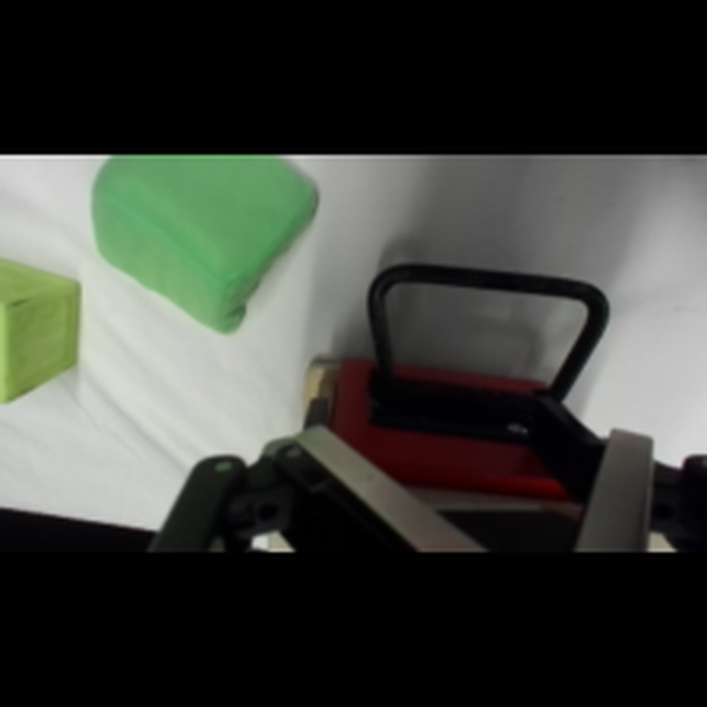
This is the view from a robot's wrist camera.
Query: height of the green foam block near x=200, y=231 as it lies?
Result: Its top is 0.048 m up.
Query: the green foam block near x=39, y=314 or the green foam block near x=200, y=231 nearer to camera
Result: The closer one is the green foam block near x=200, y=231.
